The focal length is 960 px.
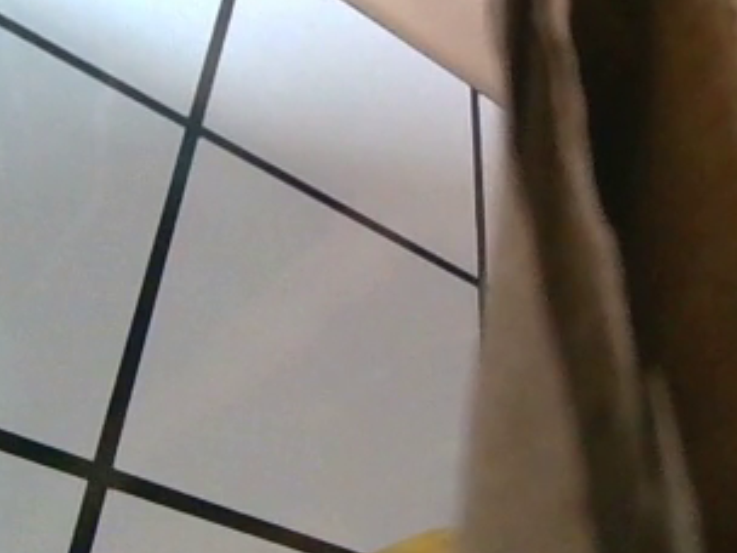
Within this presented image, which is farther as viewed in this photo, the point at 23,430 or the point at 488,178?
the point at 488,178

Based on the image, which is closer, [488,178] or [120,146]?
[120,146]

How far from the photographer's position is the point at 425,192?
302 millimetres

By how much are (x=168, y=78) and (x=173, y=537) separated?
123 millimetres

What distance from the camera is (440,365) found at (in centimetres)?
26.2

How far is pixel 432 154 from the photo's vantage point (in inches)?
12.45

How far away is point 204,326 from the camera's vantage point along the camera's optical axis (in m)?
0.220

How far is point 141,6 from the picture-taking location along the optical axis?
0.265 meters

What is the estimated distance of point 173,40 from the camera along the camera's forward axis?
0.266 meters

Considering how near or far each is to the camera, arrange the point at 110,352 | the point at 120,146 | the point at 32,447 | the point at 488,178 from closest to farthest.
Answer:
the point at 32,447
the point at 110,352
the point at 120,146
the point at 488,178

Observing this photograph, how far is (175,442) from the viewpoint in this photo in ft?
0.655

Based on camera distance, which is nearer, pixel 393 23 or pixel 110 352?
pixel 110 352

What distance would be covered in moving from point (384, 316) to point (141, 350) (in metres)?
0.073

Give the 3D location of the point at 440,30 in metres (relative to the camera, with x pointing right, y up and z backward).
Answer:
(0.028, 0.095, -0.364)

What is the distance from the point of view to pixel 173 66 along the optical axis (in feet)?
0.854

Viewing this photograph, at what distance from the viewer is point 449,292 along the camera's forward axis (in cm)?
28.2

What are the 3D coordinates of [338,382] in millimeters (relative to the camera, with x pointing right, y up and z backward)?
(-7, -25, -236)

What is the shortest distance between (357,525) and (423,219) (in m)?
0.108

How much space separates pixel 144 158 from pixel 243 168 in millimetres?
29

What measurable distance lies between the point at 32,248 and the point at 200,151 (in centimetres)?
5.8

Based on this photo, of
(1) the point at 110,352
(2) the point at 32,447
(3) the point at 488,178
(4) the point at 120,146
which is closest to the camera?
(2) the point at 32,447

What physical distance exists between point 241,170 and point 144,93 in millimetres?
31

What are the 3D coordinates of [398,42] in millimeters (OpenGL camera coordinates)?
(11, 84, -342)
